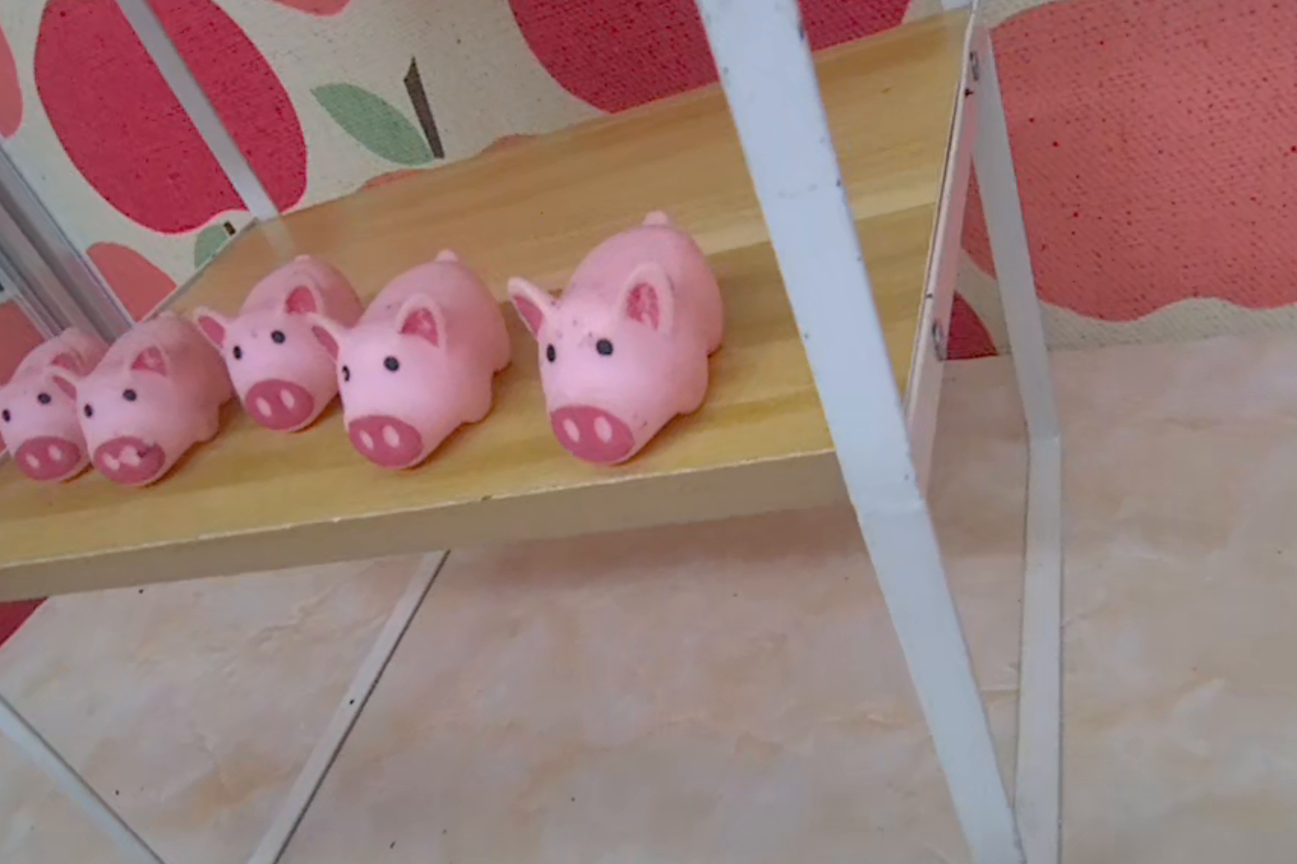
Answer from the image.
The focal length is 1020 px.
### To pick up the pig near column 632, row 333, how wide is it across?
3.6 centimetres

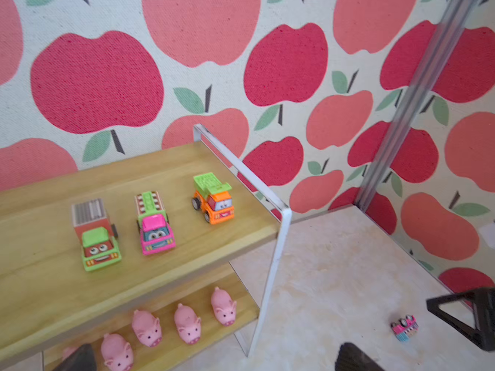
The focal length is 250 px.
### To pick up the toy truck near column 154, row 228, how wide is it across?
2.6 centimetres

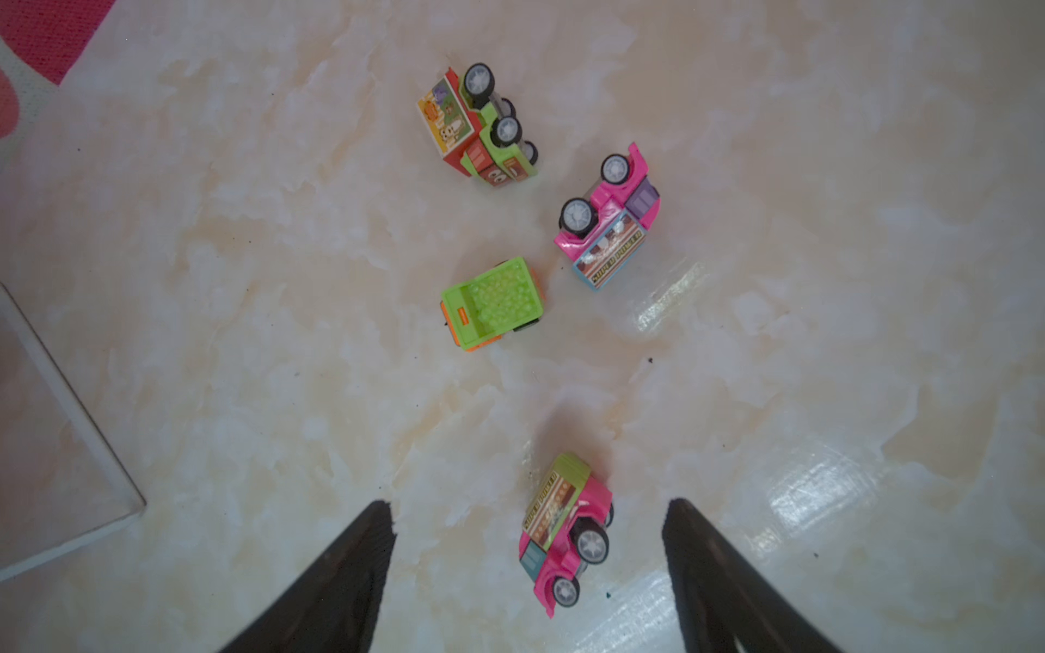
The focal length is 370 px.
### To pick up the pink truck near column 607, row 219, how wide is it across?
2.8 centimetres

